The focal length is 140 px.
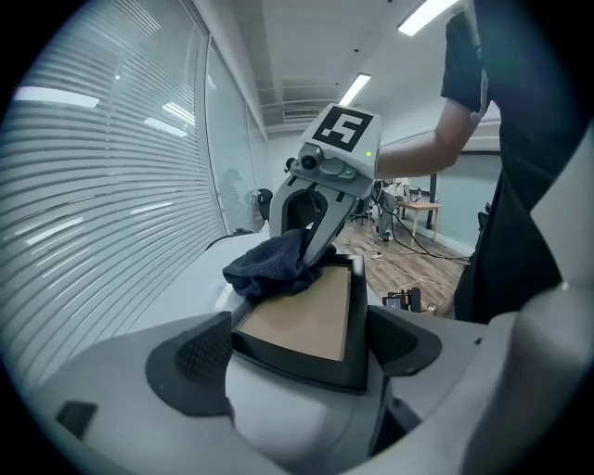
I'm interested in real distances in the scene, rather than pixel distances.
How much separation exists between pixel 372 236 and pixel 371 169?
304.3 centimetres

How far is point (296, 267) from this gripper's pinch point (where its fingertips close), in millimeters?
33

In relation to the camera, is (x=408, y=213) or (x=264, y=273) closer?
(x=264, y=273)

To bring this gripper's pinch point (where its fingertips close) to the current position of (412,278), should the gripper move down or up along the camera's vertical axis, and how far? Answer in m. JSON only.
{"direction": "down", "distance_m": 0.442}

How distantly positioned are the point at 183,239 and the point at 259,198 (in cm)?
126.2

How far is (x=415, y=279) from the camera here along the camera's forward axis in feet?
4.559

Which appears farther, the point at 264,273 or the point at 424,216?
the point at 424,216

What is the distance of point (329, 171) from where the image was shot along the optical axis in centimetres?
13.9

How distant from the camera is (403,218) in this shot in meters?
3.059

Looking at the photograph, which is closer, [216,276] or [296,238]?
[296,238]

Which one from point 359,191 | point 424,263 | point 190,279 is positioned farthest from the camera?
point 424,263

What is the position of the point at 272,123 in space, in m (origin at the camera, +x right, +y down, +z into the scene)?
(-0.686, -2.949, 2.937)

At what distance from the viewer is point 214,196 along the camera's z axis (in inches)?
27.39

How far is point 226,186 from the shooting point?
2.794 ft

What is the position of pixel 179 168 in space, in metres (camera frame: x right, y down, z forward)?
(-0.482, -0.285, 0.424)

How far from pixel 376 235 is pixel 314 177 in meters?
3.086

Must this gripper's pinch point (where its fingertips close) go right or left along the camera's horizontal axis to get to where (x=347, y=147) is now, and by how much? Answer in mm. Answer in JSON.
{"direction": "right", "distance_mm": 40}

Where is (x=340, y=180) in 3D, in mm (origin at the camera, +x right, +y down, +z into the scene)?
(44, -64, 142)

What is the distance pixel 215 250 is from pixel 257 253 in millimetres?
245

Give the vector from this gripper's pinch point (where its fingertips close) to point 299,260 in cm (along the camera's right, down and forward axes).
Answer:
(-0.8, -3.2, 2.8)

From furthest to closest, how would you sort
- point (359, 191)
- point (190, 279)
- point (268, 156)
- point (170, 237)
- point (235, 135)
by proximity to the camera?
point (268, 156)
point (235, 135)
point (170, 237)
point (190, 279)
point (359, 191)

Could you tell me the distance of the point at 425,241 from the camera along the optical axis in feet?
7.234

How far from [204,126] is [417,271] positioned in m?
2.533

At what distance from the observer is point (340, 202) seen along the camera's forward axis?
0.468 ft

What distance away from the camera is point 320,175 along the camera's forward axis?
15.0 cm

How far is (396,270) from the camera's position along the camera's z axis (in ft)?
5.310

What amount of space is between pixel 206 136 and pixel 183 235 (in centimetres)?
56.6
